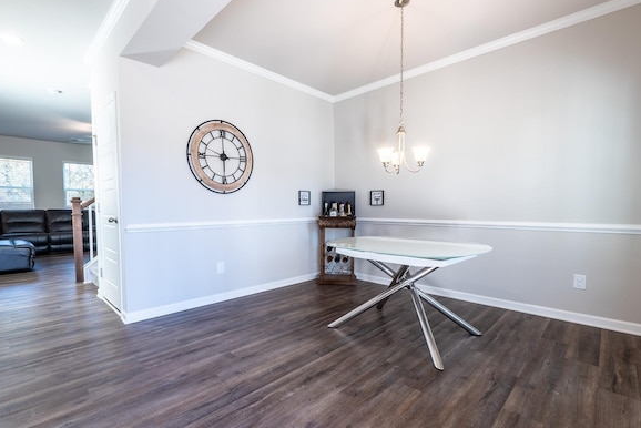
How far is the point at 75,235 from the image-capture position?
3878 mm

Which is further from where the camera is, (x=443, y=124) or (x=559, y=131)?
(x=443, y=124)

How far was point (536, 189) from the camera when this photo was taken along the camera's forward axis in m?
2.80

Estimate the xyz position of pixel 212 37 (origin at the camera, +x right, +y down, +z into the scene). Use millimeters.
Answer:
(-1003, -1624, 2761)

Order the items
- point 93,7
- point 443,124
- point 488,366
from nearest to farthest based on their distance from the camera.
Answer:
point 488,366 → point 93,7 → point 443,124

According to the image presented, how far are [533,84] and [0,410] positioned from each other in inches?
172

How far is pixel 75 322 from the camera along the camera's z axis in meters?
2.52

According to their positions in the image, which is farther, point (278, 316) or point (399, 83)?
point (399, 83)

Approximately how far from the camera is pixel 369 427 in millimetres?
1361

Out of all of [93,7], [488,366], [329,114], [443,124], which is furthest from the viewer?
[329,114]

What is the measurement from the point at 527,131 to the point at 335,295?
8.10 feet

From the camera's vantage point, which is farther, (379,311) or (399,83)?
(399,83)

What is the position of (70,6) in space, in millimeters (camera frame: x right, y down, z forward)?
(-1957, -1619, 2306)

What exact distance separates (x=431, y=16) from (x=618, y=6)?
1.39m

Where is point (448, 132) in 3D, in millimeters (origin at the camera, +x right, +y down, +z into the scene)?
(1370, -871, 3294)

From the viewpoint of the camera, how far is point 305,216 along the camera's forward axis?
4.03m

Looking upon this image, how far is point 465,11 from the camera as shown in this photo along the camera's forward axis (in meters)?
2.49

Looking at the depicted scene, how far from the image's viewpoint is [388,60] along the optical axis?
129 inches

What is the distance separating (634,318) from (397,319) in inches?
70.4

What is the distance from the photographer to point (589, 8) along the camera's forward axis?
2.52m

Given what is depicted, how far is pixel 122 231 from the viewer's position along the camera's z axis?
2506mm

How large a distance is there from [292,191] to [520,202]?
2.46 meters

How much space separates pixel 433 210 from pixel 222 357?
2.61 m
